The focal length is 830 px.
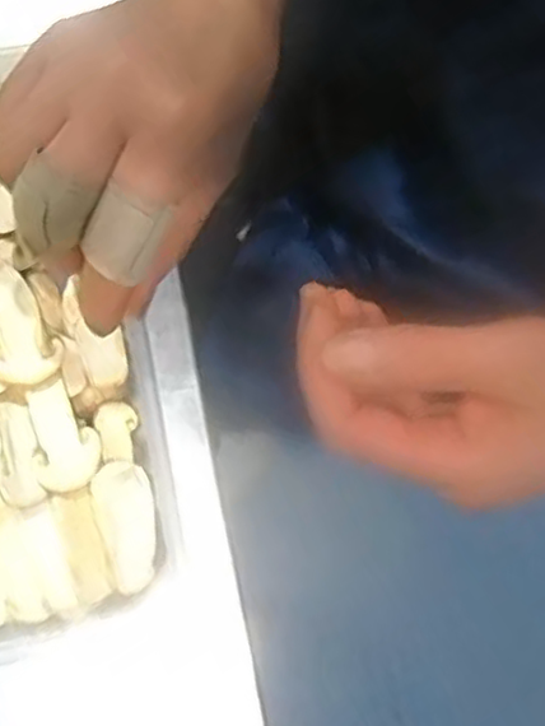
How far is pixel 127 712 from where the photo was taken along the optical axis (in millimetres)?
334

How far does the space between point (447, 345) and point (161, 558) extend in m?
0.129

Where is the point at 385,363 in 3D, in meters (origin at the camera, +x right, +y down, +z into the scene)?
(0.036, -0.001, 0.286)

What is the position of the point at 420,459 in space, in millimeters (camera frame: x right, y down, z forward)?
(47, 29, 286)

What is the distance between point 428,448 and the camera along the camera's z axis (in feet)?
0.938

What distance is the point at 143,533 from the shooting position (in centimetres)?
31.4

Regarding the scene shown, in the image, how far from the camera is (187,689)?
1.123ft

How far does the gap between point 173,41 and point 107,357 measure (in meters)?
0.124

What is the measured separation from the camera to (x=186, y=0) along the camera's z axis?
10.77 inches

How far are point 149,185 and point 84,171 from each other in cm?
2.1

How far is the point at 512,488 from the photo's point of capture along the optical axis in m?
0.292

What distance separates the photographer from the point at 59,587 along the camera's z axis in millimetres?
301

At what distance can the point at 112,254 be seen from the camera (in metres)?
0.258

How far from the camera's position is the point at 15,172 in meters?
0.252

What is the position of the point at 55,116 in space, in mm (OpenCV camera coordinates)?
(-70, -79, 251)
